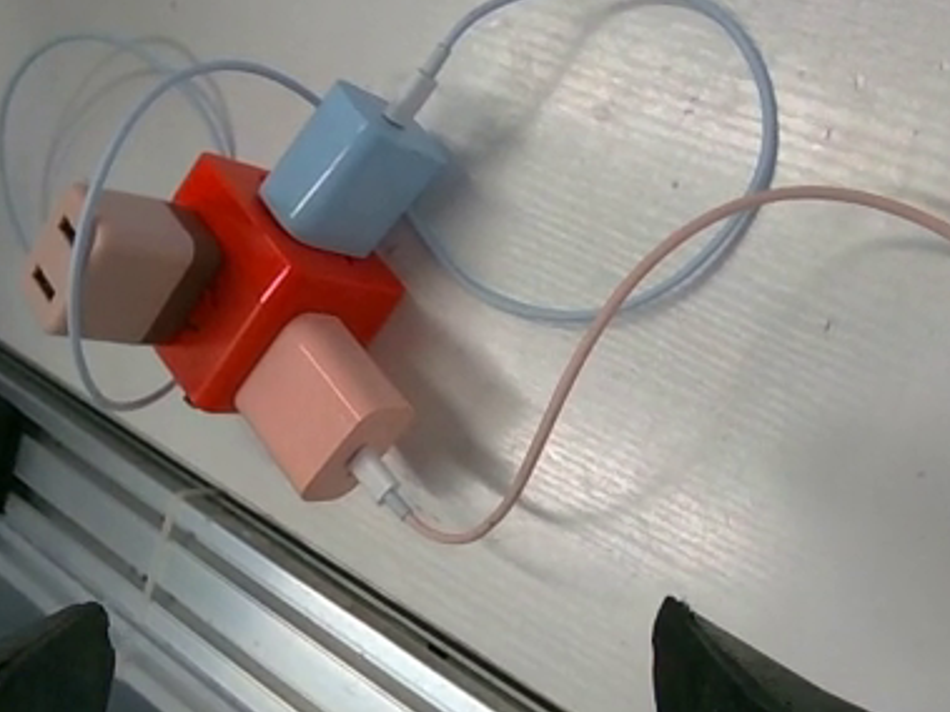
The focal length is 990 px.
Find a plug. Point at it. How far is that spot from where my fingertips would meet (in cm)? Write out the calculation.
Where the fingertips would meet: at (375, 629), depth ≈ 14.9 cm
Plug: at (354, 171), depth ≈ 28.7 cm
Ahead = object depth - fingertip depth = 28.7 - 14.9 = 13.8 cm
Right of the fingertips ≈ -1.1 cm
Down from the fingertips ≈ -11.7 cm
Distance = sqrt(ahead^2 + right^2 + down^2) = sqrt(13.8^2 + (-1.1)^2 + (-11.7)^2) = 18.1 cm
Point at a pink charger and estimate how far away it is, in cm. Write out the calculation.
Location: (317, 399)
Edges: (270, 349), (357, 453)
Size in pixels = sqrt((357 - 270)^2 + (453 - 349)^2) = 136 px
Actual size ≈ 4.3 cm
Depth = focal length * actual size / size in pixels = 990 * 4.3 / 136 = 31.3 cm
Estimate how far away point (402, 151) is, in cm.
29.1
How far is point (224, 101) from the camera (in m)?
0.37
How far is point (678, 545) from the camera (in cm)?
28.7
